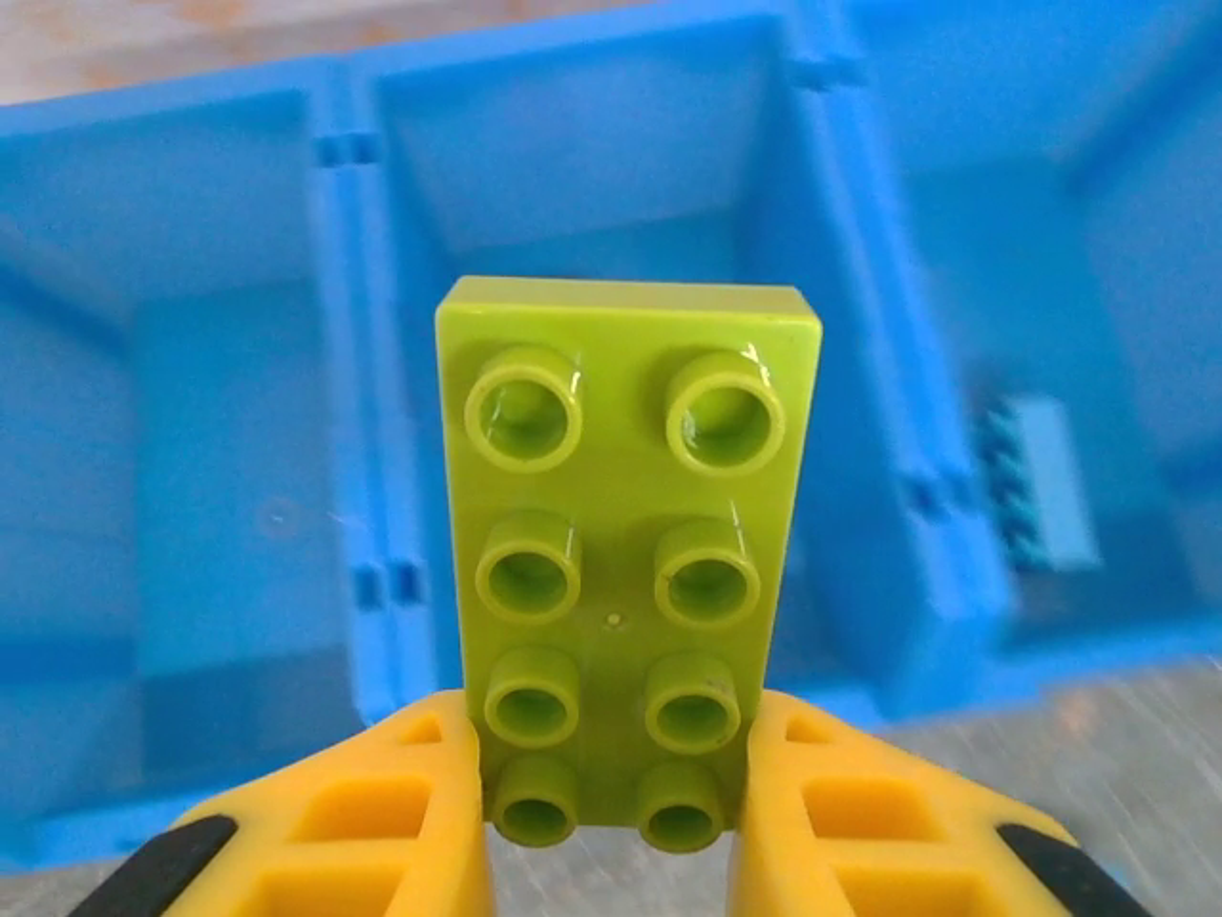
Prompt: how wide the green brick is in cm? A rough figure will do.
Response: approximately 3 centimeters

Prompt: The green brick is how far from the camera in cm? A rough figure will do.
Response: approximately 7 centimeters

